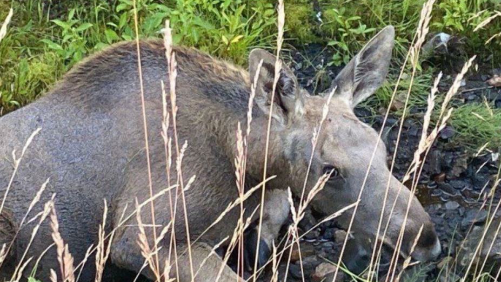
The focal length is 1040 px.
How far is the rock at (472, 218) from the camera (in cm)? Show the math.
Endpoints: (460, 221), (488, 213)
Real span: about 17.7 cm
Apparent span = sqrt((488 - 460)^2 + (221 - 213)^2) = 29 px
Distance from the camera = focal length * real span / apparent span = 1040 * 17.7 / 29 = 634.8 cm
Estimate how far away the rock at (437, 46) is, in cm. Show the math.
Endpoints: (421, 47), (451, 38)
Real span: about 22.0 cm
Apparent span = sqrt((451 - 421)^2 + (47 - 38)^2) = 31 px
Distance from the camera = focal length * real span / apparent span = 1040 * 22.0 / 31 = 738.1 cm
